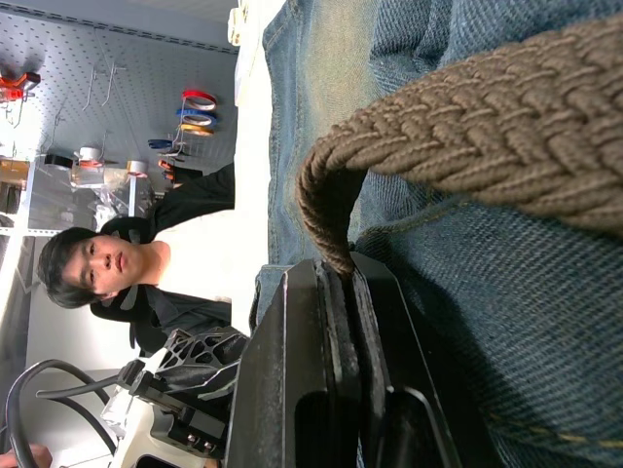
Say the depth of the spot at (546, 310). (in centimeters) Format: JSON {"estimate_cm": 6.1}
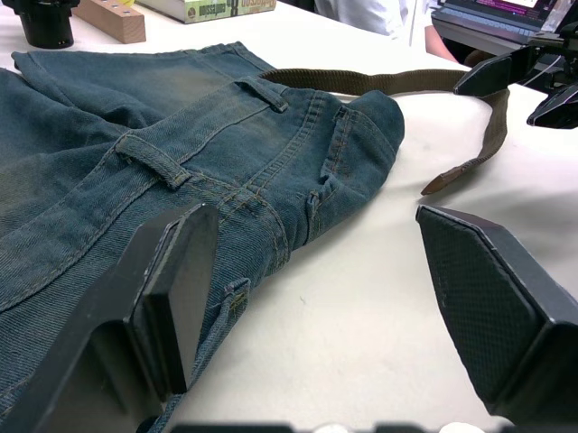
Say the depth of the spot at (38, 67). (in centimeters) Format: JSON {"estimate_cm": 29.3}
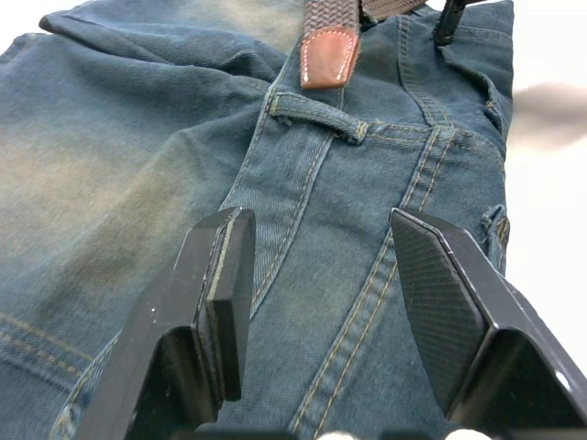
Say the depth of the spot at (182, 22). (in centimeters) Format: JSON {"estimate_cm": 29.1}
